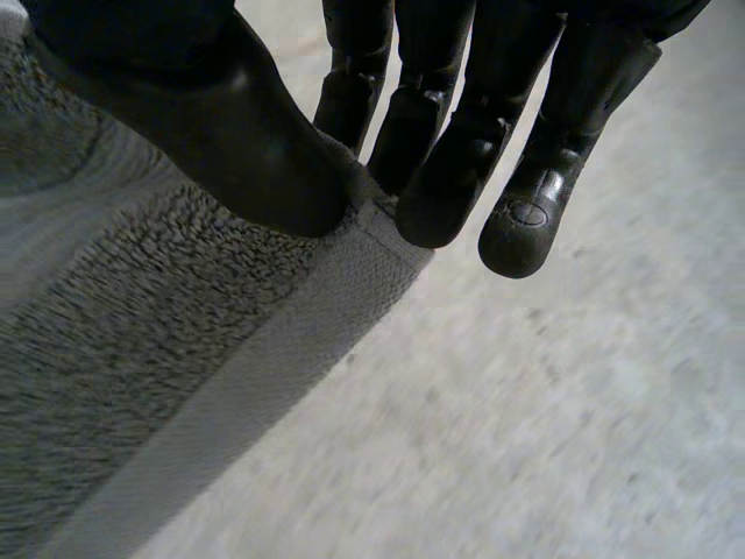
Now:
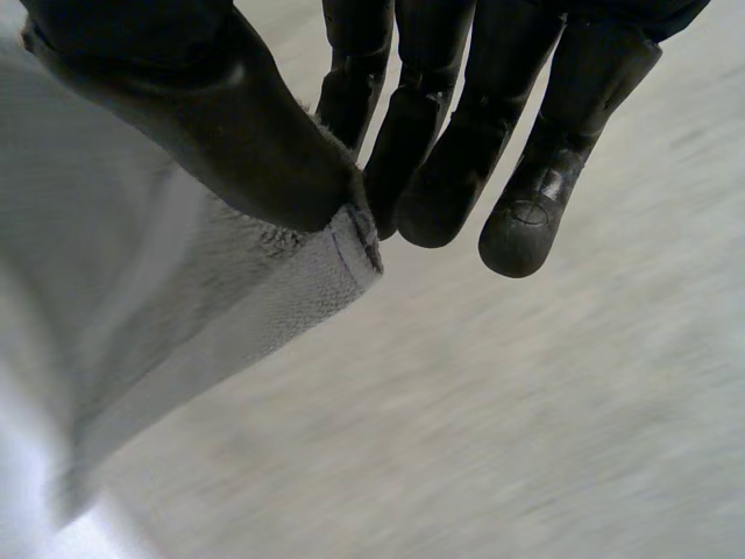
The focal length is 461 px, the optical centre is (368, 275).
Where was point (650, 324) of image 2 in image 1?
[506, 505]
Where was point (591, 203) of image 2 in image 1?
[452, 368]
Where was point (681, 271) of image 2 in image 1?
[536, 446]
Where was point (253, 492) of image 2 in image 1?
out of view
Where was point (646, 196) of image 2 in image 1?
[505, 364]
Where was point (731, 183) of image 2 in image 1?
[580, 356]
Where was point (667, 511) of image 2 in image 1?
out of view
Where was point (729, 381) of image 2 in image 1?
out of view
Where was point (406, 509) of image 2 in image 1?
out of view
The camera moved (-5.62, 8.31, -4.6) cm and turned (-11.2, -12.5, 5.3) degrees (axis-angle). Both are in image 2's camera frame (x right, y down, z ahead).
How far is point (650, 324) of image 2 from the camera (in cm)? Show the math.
Same point in image 1: (506, 505)
Lens distortion: small
Without the rotation = (506, 505) rotated by (11.2, 12.5, -5.3) degrees = (628, 399)
Shift in y = 399 − 324 = 75 px
Pixels from centre = 399 − 275 = 124 px
Depth = (focal length × move down − pixels from centre × move ahead) / shift = (461 × 8.31 − 124 × (-4.6)) / 75 = (3830.91 − (-570.4)) / 75 = 4401.31 / 75 = 58.7 cm
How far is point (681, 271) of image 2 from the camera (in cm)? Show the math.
Same point in image 1: (536, 446)
Lens distortion: small
Without the rotation = (536, 446) rotated by (11.2, 12.5, -5.3) degrees = (662, 341)
Shift in y = 341 − 271 = 70 px
Pixels from centre = 341 − 275 = 66 px
Depth = (focal length × move down − pixels from centre × move ahead) / shift = (461 × 8.31 − 66 × (-4.6)) / 70 = (3830.91 − (-303.6)) / 70 = 4134.51 / 70 = 59.1 cm
